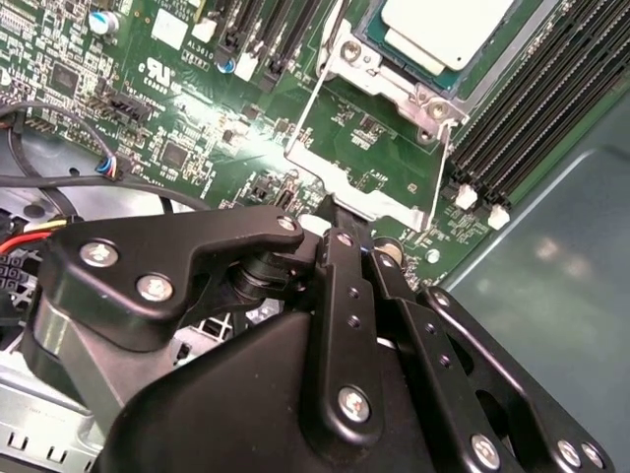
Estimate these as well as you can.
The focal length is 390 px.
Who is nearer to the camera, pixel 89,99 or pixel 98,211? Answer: pixel 89,99
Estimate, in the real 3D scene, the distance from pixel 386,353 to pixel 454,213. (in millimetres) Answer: approximately 130 mm
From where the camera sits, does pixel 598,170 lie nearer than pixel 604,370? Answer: yes
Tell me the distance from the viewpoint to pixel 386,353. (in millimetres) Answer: approximately 95 mm
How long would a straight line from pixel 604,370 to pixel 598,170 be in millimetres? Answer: approximately 140 mm
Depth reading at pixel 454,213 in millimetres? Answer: approximately 204 mm
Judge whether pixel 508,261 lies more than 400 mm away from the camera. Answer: no
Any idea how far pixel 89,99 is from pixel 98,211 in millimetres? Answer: approximately 72 mm
